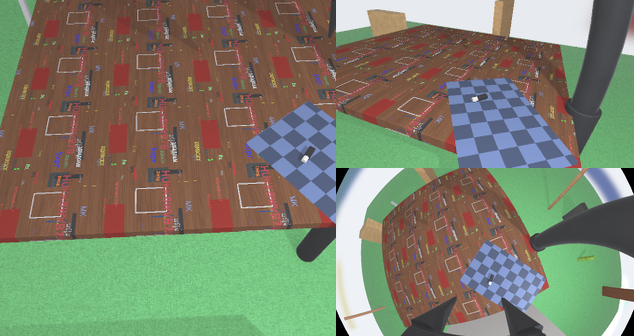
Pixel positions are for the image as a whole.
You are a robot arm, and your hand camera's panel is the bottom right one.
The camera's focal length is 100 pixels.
Is the plug less than 20 inches from the gripper's fingertips?
Answer:
yes
